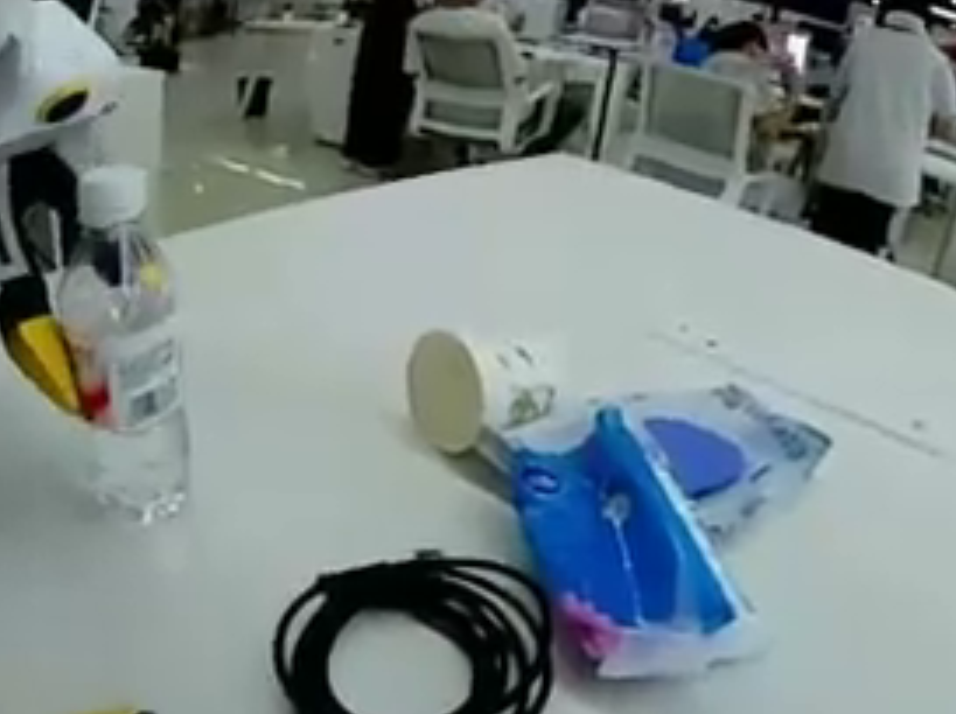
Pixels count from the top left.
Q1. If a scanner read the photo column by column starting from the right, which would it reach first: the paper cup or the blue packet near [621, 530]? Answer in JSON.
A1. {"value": "the blue packet"}

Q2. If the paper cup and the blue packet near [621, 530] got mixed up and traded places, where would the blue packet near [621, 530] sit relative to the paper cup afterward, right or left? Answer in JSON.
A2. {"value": "left"}

